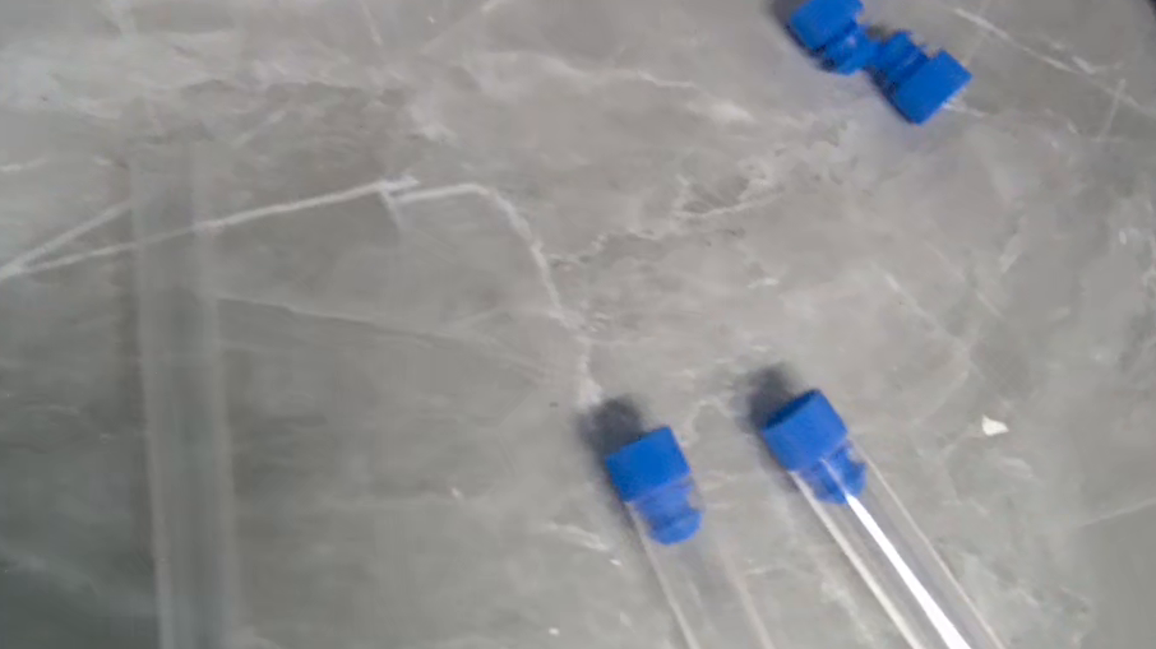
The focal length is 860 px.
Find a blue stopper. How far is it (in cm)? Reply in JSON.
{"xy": [646, 468], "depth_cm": 17.5}
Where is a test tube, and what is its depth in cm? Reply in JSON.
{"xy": [842, 485], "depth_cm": 18.0}
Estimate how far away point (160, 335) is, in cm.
18.1
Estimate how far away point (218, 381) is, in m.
0.180
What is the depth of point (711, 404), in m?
0.192
